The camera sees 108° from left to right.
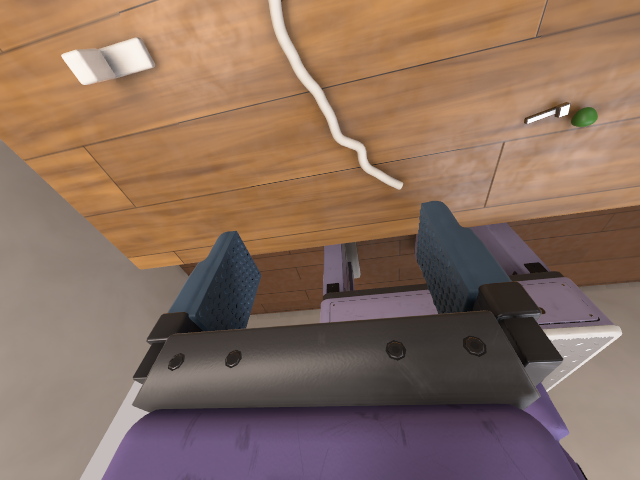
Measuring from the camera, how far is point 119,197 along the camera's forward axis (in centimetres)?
51.2

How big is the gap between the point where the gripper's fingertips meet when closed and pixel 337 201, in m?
0.380

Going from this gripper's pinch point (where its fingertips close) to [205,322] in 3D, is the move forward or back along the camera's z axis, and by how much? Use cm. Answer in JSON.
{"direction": "back", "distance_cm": 3.8}

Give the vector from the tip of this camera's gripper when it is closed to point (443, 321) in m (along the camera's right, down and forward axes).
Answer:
(0.026, 0.019, -0.071)

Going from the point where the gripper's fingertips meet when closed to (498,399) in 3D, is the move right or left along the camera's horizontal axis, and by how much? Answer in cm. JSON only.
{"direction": "right", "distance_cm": 3.0}

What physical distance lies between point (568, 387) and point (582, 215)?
1.016 m

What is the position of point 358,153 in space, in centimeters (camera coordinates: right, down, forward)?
(6.9, -15.4, 41.6)

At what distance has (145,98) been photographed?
0.383 m

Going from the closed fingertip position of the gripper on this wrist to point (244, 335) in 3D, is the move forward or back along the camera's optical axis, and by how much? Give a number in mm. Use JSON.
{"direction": "back", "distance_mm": 62}

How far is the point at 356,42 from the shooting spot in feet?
1.075

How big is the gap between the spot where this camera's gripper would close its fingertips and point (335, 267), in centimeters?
59.6

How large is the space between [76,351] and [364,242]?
1.598 metres

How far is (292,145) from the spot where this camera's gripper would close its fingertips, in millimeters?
346

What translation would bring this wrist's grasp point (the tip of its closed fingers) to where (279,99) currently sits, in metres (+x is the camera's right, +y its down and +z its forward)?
(-0.071, -0.229, 0.246)

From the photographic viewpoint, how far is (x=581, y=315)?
44.7 centimetres

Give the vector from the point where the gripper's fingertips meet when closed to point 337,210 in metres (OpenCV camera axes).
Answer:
(0.033, -0.067, 0.385)

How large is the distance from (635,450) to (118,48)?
7.896 feet

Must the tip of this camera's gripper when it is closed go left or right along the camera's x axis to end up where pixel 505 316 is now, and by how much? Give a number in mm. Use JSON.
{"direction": "right", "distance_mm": 45}

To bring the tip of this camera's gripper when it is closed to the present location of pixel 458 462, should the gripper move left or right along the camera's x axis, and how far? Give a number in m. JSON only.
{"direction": "right", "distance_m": 0.019}

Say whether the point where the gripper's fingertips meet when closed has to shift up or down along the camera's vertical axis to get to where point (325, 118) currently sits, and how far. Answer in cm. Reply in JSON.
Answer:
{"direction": "up", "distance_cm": 20.7}
